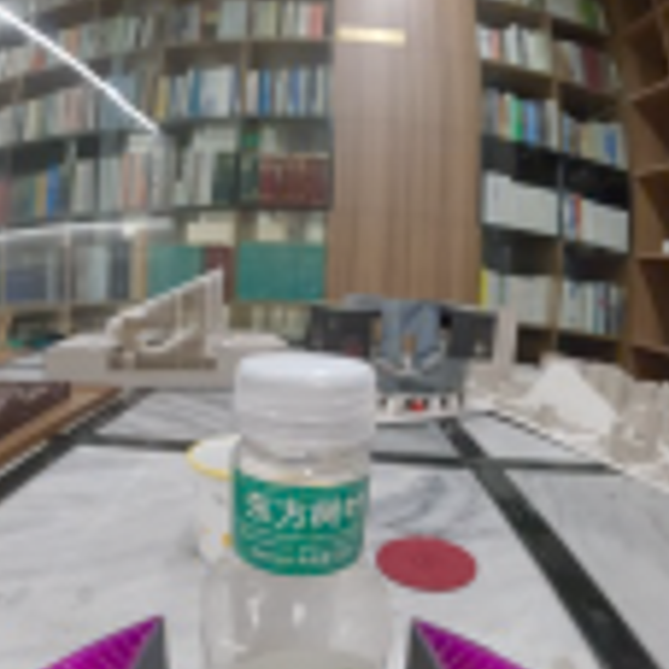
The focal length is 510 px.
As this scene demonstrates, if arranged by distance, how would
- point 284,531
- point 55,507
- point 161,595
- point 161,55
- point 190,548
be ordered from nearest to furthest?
point 284,531 < point 161,595 < point 190,548 < point 55,507 < point 161,55

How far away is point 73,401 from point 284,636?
84.3cm

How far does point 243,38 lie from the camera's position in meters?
2.379

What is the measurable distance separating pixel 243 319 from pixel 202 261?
0.361 metres

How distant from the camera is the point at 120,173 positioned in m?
2.439

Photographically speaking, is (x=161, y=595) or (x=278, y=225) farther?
(x=278, y=225)

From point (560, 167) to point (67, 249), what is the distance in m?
2.778

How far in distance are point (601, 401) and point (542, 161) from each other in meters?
2.180

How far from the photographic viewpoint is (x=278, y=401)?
0.130 m

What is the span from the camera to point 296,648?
4.86 inches

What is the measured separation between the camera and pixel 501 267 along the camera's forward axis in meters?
2.629

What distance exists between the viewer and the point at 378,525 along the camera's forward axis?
47.5cm

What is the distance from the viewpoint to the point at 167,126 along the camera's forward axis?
2.433 meters

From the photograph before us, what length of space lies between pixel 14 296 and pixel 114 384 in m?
2.007

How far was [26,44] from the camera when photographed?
233.4 cm

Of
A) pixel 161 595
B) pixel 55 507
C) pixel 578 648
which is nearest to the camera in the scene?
pixel 578 648

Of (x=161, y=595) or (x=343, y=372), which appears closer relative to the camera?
(x=343, y=372)

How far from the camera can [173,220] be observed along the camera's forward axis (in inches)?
96.92

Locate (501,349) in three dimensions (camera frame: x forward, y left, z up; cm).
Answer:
(138.9, -46.8, -2.7)

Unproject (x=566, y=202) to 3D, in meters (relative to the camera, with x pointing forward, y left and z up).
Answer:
(2.530, -1.256, 0.765)

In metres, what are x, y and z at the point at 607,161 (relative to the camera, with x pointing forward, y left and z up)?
(2.511, -1.560, 1.062)

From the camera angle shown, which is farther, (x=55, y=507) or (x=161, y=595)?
(x=55, y=507)

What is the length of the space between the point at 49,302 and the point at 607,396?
2.609 m
